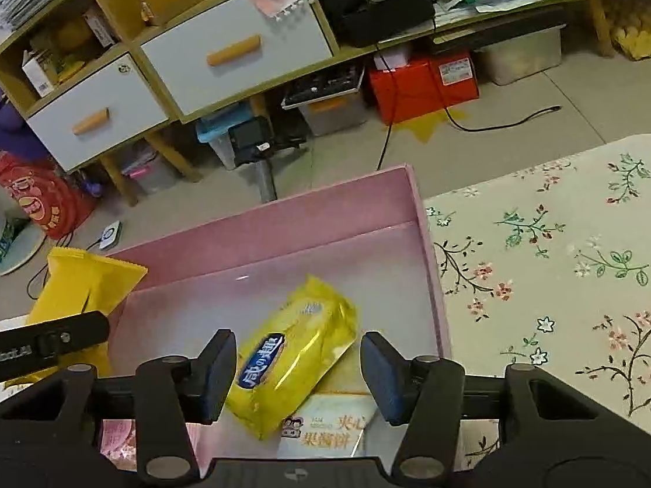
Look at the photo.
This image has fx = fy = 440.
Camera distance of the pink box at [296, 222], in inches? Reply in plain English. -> The pink box at [296, 222] has a depth from the camera of 11.0 in.
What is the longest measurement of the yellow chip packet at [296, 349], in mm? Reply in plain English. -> From one end to the other, the yellow chip packet at [296, 349] is roughly 84 mm.
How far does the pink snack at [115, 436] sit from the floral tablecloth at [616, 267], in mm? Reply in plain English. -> distance from the floral tablecloth at [616, 267] to the pink snack at [115, 436] is roughly 291 mm
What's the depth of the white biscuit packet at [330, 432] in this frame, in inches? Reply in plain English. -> The white biscuit packet at [330, 432] lies at roughly 7.1 in from the camera.
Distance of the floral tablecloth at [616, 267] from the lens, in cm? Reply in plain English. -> The camera is separated from the floral tablecloth at [616, 267] by 18.8 cm.
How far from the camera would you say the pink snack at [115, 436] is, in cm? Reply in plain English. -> The pink snack at [115, 436] sits 20.9 cm from the camera.
